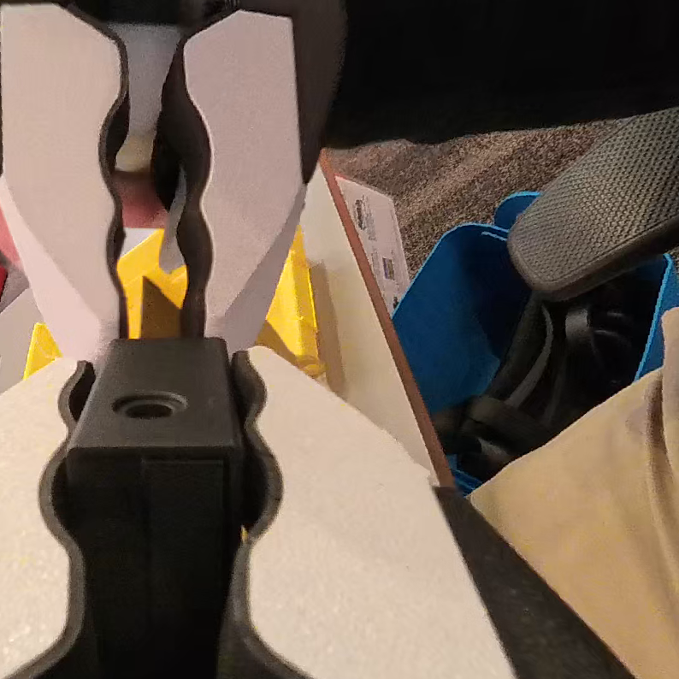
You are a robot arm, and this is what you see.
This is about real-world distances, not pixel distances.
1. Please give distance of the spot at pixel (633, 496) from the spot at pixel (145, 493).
about 36.5 cm
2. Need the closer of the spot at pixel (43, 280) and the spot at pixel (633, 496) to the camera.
the spot at pixel (43, 280)
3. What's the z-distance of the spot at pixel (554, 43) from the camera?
about 31.5 cm
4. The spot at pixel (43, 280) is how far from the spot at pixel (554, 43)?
about 24.7 cm
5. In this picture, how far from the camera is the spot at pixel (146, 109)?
about 18.6 cm
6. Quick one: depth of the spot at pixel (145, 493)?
about 8.7 cm
